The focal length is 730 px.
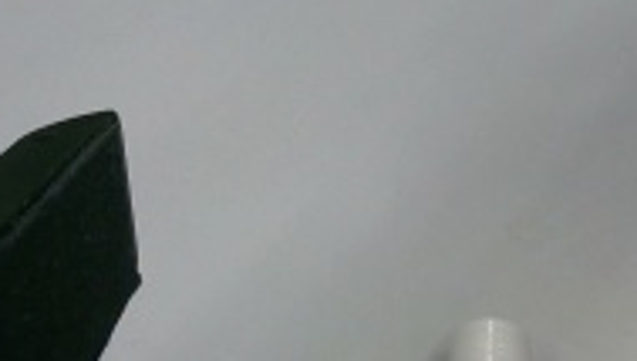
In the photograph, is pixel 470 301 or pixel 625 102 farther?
pixel 625 102

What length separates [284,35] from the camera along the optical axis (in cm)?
37.0

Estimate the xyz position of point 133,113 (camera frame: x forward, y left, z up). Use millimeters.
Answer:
(337, 83, 30)

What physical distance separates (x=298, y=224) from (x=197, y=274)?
4.3 centimetres

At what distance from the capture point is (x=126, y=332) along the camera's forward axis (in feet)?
0.853

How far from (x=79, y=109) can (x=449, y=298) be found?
19.0 cm

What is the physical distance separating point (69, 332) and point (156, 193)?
0.221 m

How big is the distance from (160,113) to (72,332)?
0.257 meters

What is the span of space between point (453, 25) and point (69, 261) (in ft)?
1.023

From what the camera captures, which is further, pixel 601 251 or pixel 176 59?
pixel 176 59

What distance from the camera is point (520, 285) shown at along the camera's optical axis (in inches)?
10.30

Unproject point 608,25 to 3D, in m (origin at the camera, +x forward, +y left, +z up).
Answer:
(0.361, -0.146, 0.078)

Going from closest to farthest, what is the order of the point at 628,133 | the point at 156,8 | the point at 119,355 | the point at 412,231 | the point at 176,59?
the point at 119,355
the point at 412,231
the point at 628,133
the point at 176,59
the point at 156,8

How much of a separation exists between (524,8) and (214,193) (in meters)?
0.192

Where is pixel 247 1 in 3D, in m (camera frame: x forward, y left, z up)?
(0.391, 0.037, 0.094)

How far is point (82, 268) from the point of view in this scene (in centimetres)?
8.9

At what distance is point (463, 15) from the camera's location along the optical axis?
1.226 feet

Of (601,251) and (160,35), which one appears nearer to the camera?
(601,251)

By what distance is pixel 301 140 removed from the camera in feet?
1.049

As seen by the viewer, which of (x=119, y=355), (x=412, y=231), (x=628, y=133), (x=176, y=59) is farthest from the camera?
(x=176, y=59)

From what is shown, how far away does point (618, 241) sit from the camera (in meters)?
0.272

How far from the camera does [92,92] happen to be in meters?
0.347

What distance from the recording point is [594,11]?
14.58 inches
